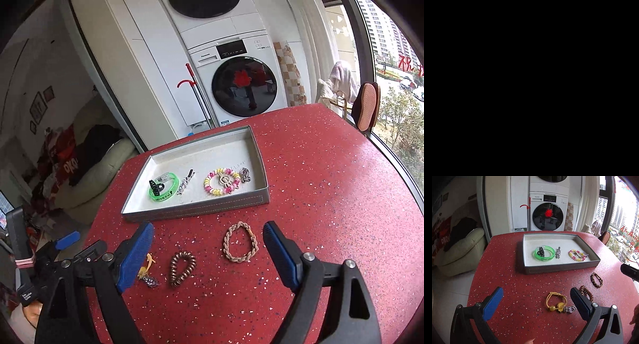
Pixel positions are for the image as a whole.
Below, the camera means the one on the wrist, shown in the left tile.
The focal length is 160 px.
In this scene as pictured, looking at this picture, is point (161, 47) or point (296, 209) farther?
point (161, 47)

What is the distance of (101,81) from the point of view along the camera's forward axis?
2.575 ft

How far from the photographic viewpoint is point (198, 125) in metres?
1.364

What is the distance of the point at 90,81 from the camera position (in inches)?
54.81

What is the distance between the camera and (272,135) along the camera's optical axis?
0.367 meters

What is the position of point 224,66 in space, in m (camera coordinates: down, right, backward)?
(-0.818, 0.120, -0.948)

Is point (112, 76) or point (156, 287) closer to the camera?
point (156, 287)

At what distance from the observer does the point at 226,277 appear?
186 mm

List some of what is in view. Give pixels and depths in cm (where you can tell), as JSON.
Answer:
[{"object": "braided tan band", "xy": [240, 242]}, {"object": "copper spiral tie", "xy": [183, 268]}, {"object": "pink-and-yellow coil", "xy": [222, 183], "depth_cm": 30.1}, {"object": "green bangle", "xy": [163, 189]}, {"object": "red table", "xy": [318, 172], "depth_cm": 24.2}, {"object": "grey tray", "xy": [196, 209], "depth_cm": 26.4}]

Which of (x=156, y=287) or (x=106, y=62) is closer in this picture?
(x=156, y=287)

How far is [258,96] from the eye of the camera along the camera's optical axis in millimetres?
1084

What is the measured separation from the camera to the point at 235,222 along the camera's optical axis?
24.3 centimetres

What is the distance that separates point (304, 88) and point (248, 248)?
137.2cm

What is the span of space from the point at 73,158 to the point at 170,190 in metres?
1.965

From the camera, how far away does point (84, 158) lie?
1052 millimetres

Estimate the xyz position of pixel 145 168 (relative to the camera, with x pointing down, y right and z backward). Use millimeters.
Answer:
(-33, -170, -423)

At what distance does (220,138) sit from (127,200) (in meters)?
0.268

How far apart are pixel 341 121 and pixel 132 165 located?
693mm
